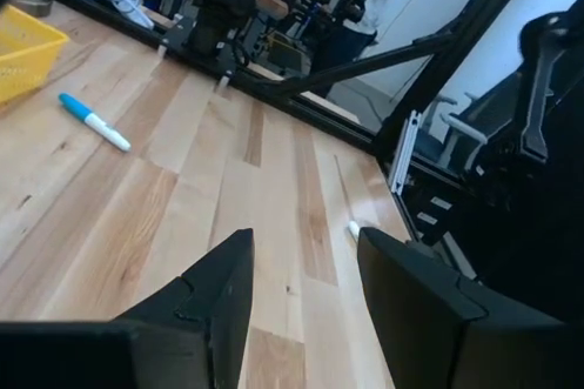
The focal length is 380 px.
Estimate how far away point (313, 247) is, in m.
0.396
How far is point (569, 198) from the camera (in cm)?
197.9
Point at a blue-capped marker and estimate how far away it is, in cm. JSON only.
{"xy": [75, 107], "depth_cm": 36.8}
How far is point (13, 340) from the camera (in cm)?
3.5
